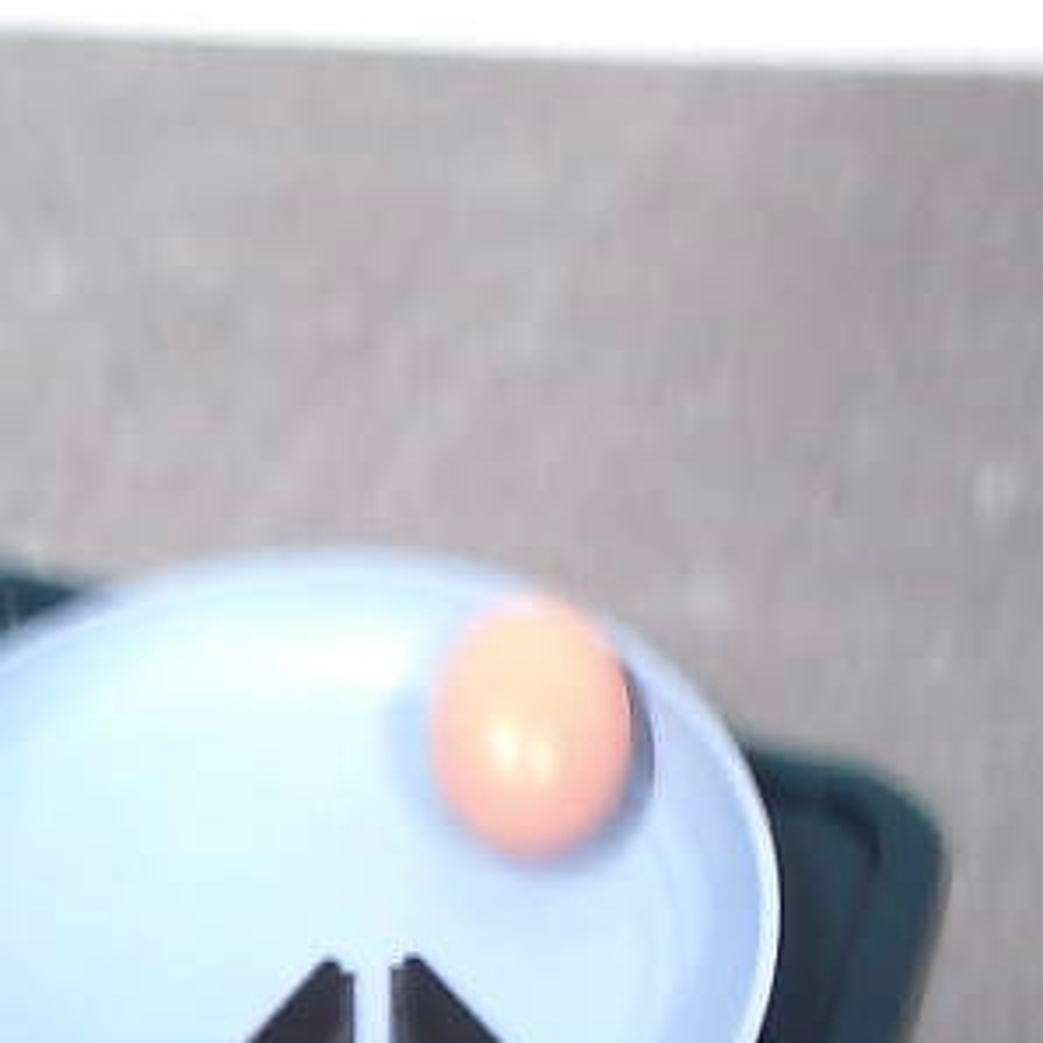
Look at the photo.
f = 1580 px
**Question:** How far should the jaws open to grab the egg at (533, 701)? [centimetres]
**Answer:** 4.2

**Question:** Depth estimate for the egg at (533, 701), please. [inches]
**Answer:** 12.8

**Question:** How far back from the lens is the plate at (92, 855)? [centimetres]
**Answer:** 35.4

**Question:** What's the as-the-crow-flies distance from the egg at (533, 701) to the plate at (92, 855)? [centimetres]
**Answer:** 10.6

